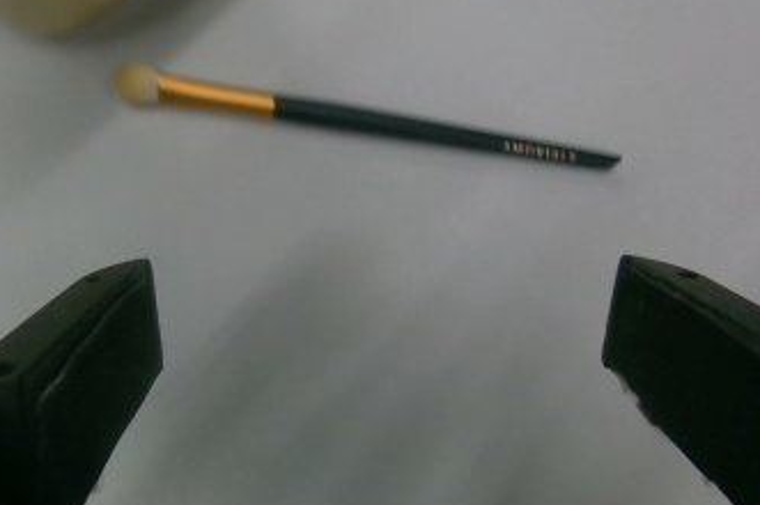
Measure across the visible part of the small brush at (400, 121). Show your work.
True span ≈ 14.9 cm
Edge pixels: (115, 81), (581, 147)
Apparent span = √((581 - 115)² + (147 - 81)²) = 471 px
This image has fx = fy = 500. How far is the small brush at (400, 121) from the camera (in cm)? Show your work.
Depth = focal length × true span / apparent span = 500 × 14.9 / 471 = 15.8 cm
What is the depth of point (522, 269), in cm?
15.3
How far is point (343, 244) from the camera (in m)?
0.15
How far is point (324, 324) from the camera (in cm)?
14.8
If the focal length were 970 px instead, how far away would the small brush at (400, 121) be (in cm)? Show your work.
Depth = focal length × true span / apparent span = 970 × 14.9 / 471 = 30.7 cm
